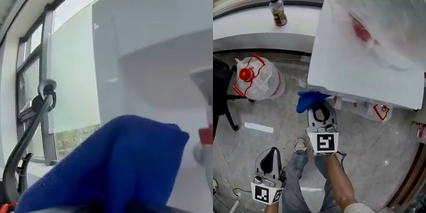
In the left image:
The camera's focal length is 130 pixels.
Can you tell how far the blue cloth at <120, 195> is from the camera? Depth: 0.08 m.
Compare the depth of the spot at <36, 20> and the spot at <3, 156>; which is closer to the camera? The spot at <3, 156> is the nearer one.
Looking at this photo, is the spot at <40, 61> farther from the camera than the spot at <31, 127>? Answer yes or no. Yes.
